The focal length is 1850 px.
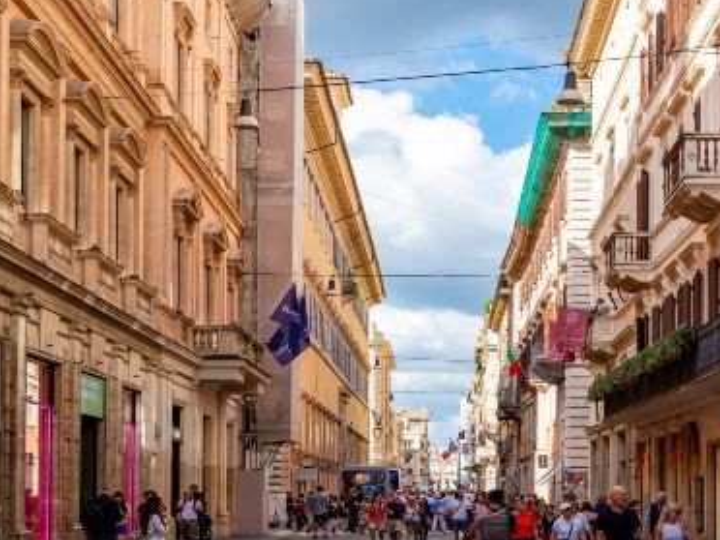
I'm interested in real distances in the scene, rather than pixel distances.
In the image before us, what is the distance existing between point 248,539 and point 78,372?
68.3 feet

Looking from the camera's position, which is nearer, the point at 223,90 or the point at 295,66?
the point at 223,90

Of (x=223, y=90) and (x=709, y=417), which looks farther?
(x=223, y=90)

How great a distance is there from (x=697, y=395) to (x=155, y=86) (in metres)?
15.6

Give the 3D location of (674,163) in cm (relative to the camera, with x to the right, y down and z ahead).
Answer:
(595, -201, 3487)

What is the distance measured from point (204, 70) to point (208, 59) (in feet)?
1.66

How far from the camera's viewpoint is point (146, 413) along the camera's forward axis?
42.6 meters

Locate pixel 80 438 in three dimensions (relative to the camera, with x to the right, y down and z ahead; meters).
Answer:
(-5.34, 3.22, 35.56)

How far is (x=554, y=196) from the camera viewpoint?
248ft

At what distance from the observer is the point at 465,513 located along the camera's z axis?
49.9 m

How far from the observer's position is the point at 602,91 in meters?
57.3

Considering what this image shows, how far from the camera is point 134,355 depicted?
41134 millimetres

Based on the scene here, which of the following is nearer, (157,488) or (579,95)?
(157,488)

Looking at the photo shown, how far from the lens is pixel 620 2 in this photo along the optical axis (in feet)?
175

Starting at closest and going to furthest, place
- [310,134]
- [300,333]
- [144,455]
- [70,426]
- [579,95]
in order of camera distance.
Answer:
[70,426] → [144,455] → [300,333] → [579,95] → [310,134]

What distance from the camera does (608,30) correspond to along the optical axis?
184 ft

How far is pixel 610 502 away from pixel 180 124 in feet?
80.7

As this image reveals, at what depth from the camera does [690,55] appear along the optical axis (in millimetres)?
36946

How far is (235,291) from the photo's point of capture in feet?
195

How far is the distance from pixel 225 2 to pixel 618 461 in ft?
60.1

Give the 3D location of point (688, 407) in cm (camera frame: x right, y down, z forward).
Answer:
(682, 286, 3825)

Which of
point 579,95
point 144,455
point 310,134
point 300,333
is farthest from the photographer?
point 310,134

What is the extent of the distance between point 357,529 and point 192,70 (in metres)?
31.6
